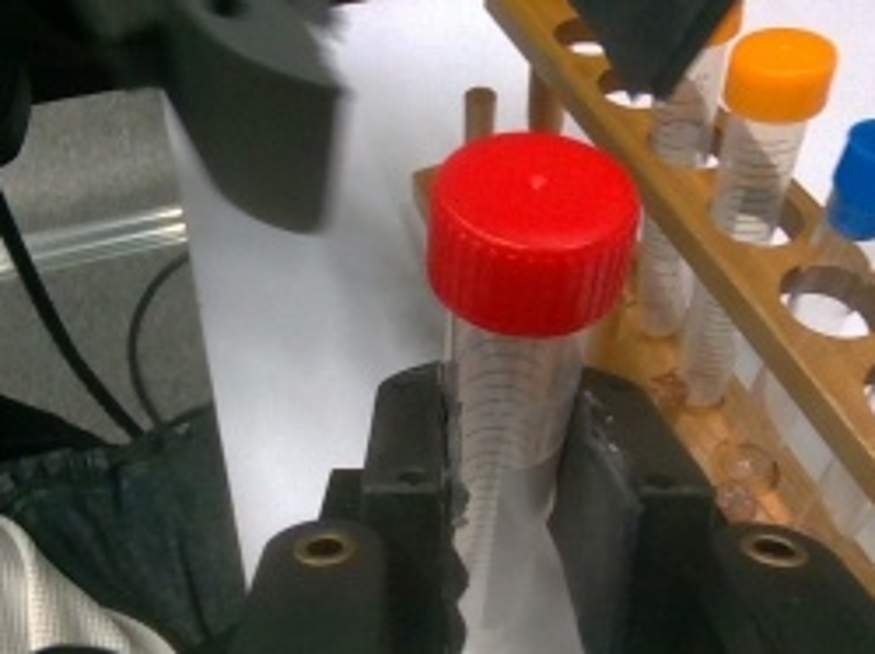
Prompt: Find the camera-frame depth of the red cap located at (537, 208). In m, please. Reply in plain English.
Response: The red cap located at (537, 208) is at a depth of 0.059 meters.

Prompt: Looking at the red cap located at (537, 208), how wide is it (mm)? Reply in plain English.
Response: To grasp the red cap located at (537, 208), the gripper must open about 16 millimeters.

